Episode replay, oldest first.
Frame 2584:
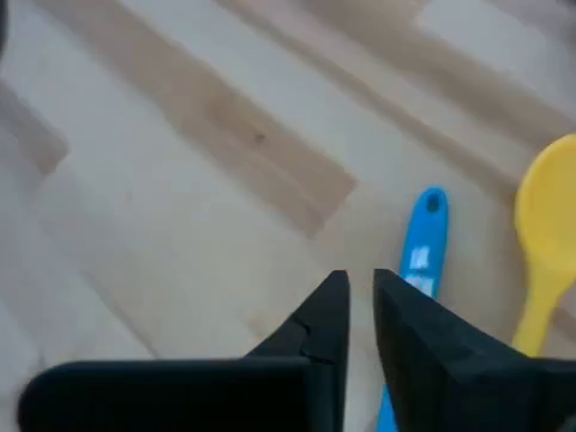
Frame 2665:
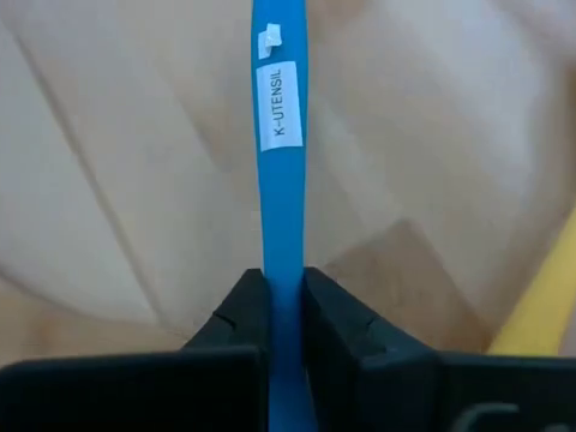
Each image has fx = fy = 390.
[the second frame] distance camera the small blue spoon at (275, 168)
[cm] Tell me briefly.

10.1cm from the camera.

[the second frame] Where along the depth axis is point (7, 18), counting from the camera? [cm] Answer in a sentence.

The depth is 15.3cm.

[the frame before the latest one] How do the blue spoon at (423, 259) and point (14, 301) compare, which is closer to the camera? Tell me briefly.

The blue spoon at (423, 259), by the look of it.

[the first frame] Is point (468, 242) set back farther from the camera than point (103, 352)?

No

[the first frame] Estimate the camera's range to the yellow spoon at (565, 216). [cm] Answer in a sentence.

It's roughly 15.5cm from the lens.

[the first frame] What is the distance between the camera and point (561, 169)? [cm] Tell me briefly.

Close to 16.0cm.

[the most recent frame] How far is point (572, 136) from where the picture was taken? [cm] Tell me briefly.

Roughly 14.8cm.

